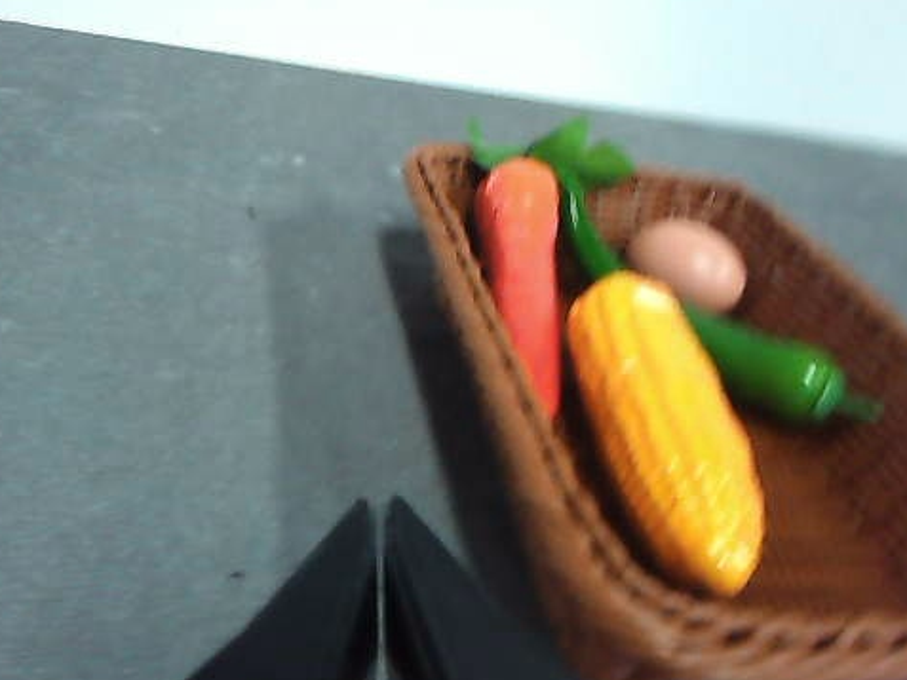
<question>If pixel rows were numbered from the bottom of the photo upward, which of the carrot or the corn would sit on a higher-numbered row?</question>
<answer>the carrot</answer>
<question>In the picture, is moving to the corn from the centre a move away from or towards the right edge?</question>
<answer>towards</answer>
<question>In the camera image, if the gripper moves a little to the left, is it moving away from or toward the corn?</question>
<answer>away from</answer>
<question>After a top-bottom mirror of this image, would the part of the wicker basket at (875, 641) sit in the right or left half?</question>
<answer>right</answer>
